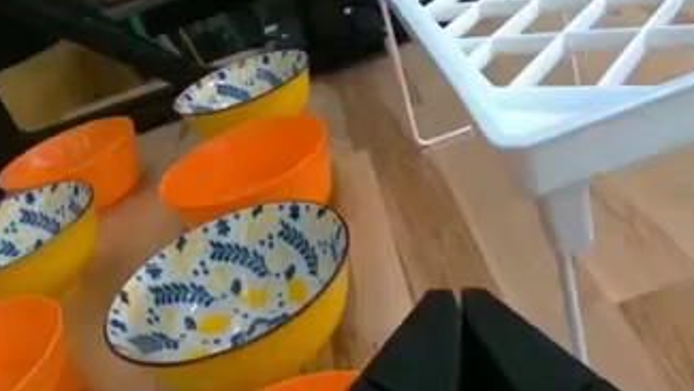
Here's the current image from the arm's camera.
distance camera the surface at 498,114 ~160 millimetres
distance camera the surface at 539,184 ~145 millimetres
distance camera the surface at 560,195 ~150 millimetres
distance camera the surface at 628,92 ~149 millimetres
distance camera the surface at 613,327 ~288 millimetres
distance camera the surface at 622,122 ~143 millimetres
